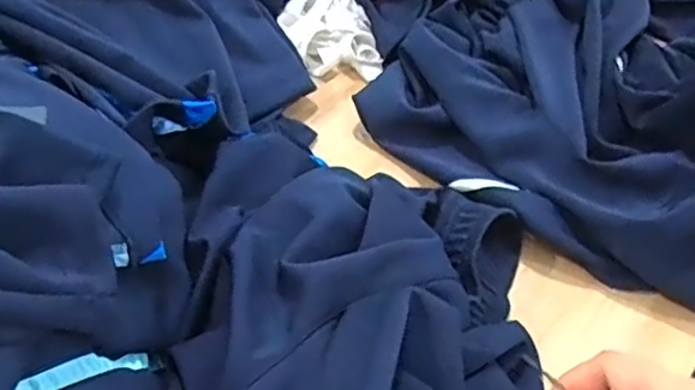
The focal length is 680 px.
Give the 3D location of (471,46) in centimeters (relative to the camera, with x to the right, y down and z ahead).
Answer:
(11.5, -13.9, 64.0)

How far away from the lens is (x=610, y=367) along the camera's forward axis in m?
0.30

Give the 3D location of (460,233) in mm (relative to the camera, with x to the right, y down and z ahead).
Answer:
(78, 27, 479)

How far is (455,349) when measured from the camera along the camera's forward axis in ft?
1.19

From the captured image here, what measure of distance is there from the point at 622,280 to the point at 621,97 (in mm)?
173

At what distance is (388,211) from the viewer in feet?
1.54

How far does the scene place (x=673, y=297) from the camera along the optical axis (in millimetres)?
489

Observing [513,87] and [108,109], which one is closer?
[108,109]

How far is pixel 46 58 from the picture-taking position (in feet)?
1.59

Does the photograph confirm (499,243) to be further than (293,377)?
Yes

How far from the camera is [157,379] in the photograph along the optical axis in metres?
0.38

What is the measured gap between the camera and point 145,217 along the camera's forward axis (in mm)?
409

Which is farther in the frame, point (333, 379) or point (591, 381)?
point (333, 379)

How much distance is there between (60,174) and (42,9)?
0.676ft

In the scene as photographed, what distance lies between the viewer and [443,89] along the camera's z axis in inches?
23.28

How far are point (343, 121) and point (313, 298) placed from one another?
0.26m

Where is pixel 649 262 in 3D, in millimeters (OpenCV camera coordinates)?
(210, 47, 483)

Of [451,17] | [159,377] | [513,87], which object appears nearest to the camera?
[159,377]

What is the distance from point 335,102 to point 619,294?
292mm

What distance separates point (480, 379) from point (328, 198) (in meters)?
0.16

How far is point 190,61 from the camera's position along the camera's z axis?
53.4 centimetres

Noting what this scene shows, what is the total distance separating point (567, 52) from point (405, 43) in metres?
0.14

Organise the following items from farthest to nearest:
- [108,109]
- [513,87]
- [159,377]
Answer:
[513,87] → [108,109] → [159,377]
